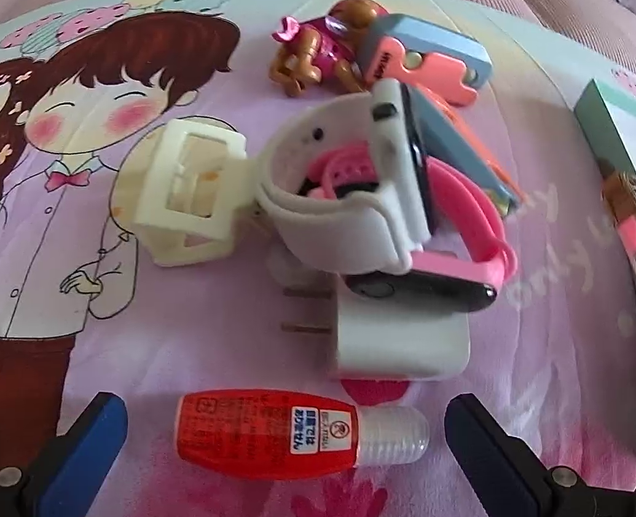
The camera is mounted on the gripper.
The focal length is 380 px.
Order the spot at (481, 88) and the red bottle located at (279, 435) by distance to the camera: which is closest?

The red bottle located at (279, 435) is nearer.

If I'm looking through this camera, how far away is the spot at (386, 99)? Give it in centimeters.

Depth: 8.1 centimeters.

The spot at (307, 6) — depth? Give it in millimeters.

The depth is 232 millimeters.

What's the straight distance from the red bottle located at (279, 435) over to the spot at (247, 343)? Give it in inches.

Somewhere around 1.5 inches.

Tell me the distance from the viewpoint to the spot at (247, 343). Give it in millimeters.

Its depth is about 124 millimeters.

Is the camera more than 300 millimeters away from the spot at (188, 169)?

No

